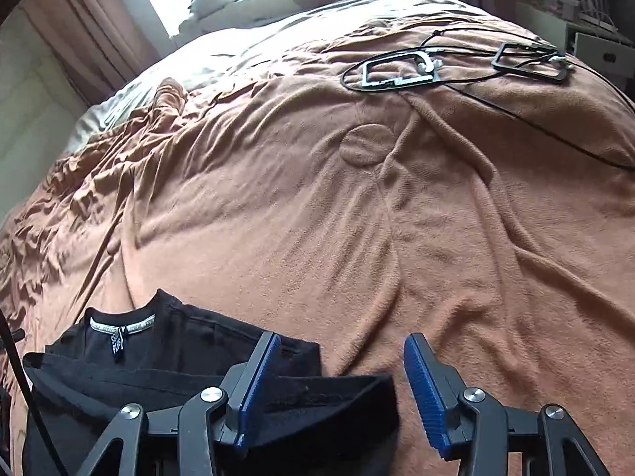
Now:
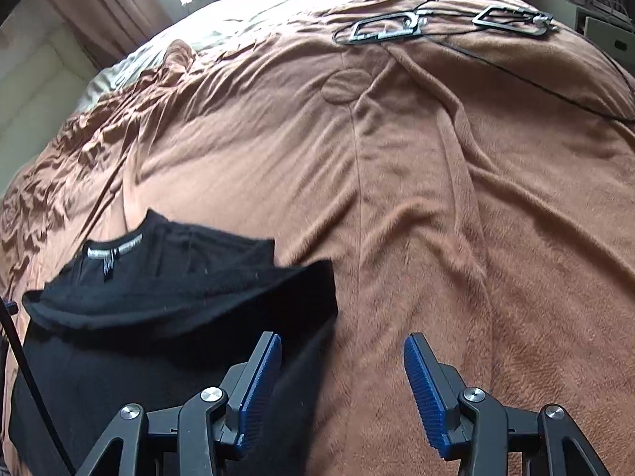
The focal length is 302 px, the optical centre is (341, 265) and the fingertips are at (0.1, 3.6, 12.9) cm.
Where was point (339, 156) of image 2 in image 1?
[373, 235]
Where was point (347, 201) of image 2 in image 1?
[392, 296]
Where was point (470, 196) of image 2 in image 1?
[519, 285]
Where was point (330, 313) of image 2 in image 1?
[393, 427]
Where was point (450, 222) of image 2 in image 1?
[500, 315]
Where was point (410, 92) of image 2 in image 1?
[439, 154]
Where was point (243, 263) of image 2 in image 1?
[288, 372]
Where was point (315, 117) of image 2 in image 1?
[336, 183]
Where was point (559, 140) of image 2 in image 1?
[589, 203]
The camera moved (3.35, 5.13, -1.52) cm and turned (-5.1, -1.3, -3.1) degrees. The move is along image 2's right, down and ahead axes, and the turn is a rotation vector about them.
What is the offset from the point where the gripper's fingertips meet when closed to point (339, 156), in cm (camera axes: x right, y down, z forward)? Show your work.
In image 1: (373, 235)
Lens distortion: too large to triangulate
Depth: about 24.3 cm
Right of the camera: about -0.1 cm
Down from the camera: about -9.3 cm
Offset = (right, down, depth) - fingertips = (-0.1, -9.3, 24.3) - (0.1, 3.6, 12.9) = (-0.2, -12.9, 11.4) cm
Between the fingers? no
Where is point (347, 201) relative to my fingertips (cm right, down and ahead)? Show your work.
In image 1: (392, 296)
Lens distortion: small
Corrected for the turn = (392, 296) rotated by (5.1, 1.3, 3.1) degrees = (398, 272)
Disparity in y = 272 - 201 = 71 px
Pixels from centre = 272 - 265 = 7 px
Depth = (focal length * move down - pixels from centre * move ahead) / disparity = (302 * 5.13 - 7 * (-1.52)) / 71 = (1549.26 - (-10.64)) / 71 = 1559.9 / 71 = 22.0 cm
Right of the camera = (x - centre x) * depth / focal length = (347 - 341) * 22.0 / 302 = 0.4 cm
Down from the camera = (y - centre y) * depth / focal length = (201 - 265) * 22.0 / 302 = -4.7 cm
Offset = (right, down, depth) - fingertips = (0.4, -4.7, 22.0) - (0.1, 3.6, 12.9) = (0.3, -8.3, 9.1) cm
Between the fingers? no
